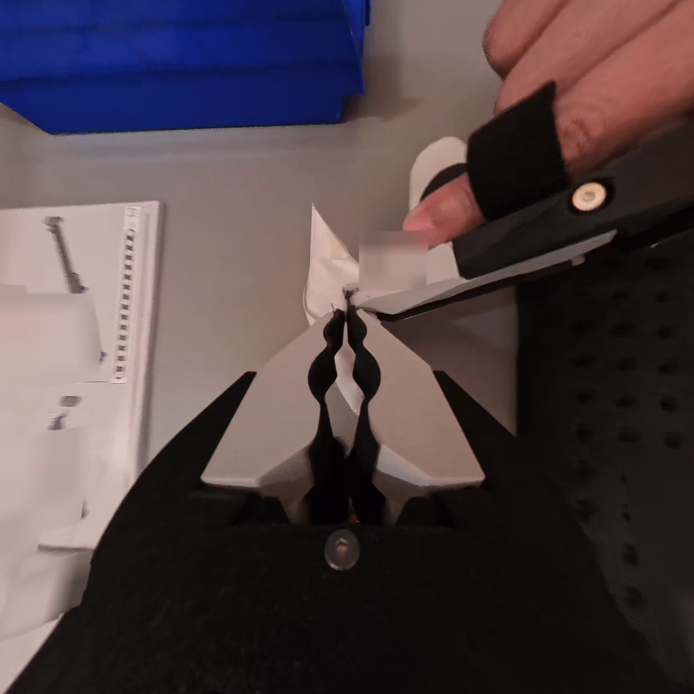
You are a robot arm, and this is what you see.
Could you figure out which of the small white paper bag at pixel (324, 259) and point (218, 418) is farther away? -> The small white paper bag at pixel (324, 259).
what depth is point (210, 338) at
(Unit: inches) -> About 8.8 inches.
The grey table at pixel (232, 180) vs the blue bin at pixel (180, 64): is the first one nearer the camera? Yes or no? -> No.
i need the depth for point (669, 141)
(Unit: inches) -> About 2.4 inches.
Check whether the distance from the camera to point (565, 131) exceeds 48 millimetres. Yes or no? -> Yes.
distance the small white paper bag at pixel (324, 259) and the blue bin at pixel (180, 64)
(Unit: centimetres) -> About 17.1 centimetres.
